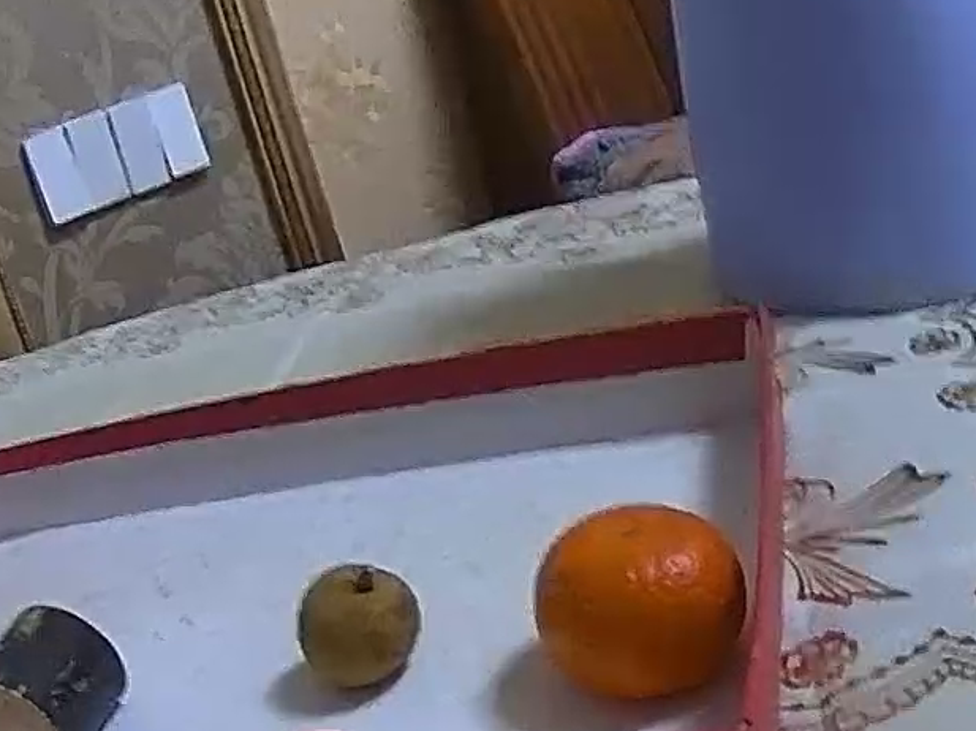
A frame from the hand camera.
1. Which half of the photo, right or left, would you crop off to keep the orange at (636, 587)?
left
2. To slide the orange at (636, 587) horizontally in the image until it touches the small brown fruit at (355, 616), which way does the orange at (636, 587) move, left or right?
left
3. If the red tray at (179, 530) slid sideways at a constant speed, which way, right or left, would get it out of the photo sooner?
left
